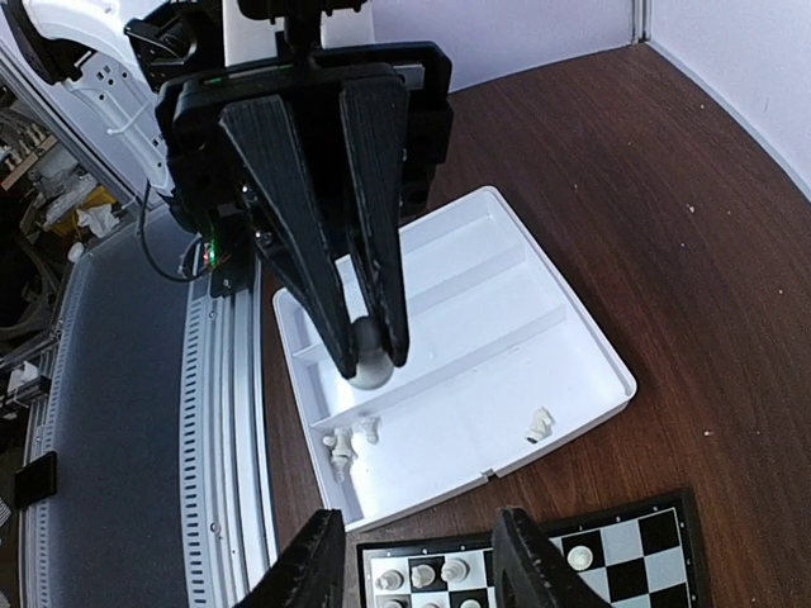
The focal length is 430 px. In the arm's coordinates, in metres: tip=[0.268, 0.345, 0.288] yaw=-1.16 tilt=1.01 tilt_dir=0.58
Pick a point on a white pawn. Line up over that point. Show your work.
White pawn: pixel (454, 570)
Going straight down, the gripper lands at: (505, 538)
Gap right in the picture ~ -0.040 m
Gap up in the picture ~ -0.025 m
Picture right, in the arm's axes = (cos(yaw), sin(yaw)) = (cos(-1.16), sin(-1.16)) = (0.399, -0.917)
Picture up, in the arm's axes = (-sin(yaw), cos(yaw)) = (0.917, 0.399)
Move = gap right * picture right + gap up * picture up = -0.040 * (0.399, -0.917) + (-0.025) * (0.917, 0.399) = (-0.039, 0.027) m
New position = tip + move = (0.268, 0.345) + (-0.039, 0.027) = (0.229, 0.372) m
Length of the move = sqrt((-0.039)**2 + 0.027**2) = 0.047 m
Already lined up (within 0.02 m)? 0.047 >= 0.02, so no
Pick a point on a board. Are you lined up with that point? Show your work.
Board: pixel (646, 550)
Going straight down, the gripper lands at: (505, 538)
Gap right in the picture ~ 0.114 m
Gap up in the picture ~ -0.027 m
Picture right, in the arm's axes = (cos(yaw), sin(yaw)) = (cos(-1.16), sin(-1.16)) = (0.399, -0.917)
Picture up, in the arm's axes = (-sin(yaw), cos(yaw)) = (0.917, 0.399)
Move = gap right * picture right + gap up * picture up = 0.114 * (0.399, -0.917) + (-0.027) * (0.917, 0.399) = (0.021, -0.115) m
New position = tip + move = (0.268, 0.345) + (0.021, -0.115) = (0.289, 0.230) m
Length of the move = sqrt(0.021**2 + (-0.115)**2) = 0.117 m
Lined up (within 0.02 m)? 0.117 >= 0.02, so no
